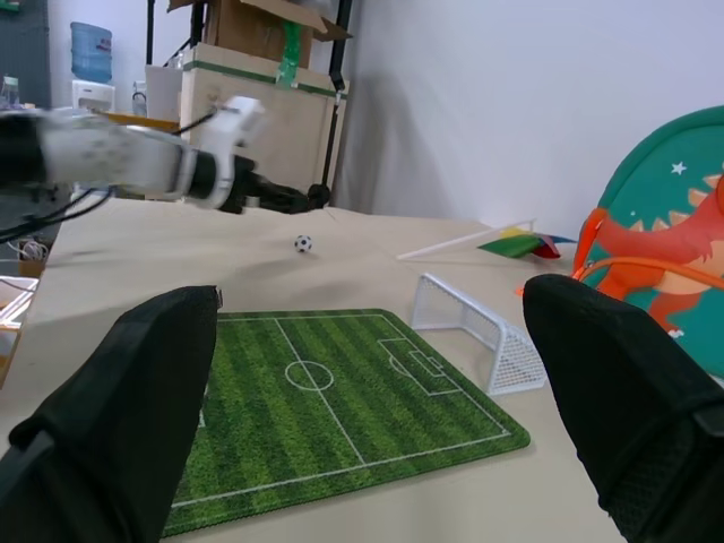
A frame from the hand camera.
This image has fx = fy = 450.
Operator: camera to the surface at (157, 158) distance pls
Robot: 0.375 m
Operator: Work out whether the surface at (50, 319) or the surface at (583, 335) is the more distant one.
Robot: The surface at (50, 319)
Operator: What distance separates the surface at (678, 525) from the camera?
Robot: 0.060 m
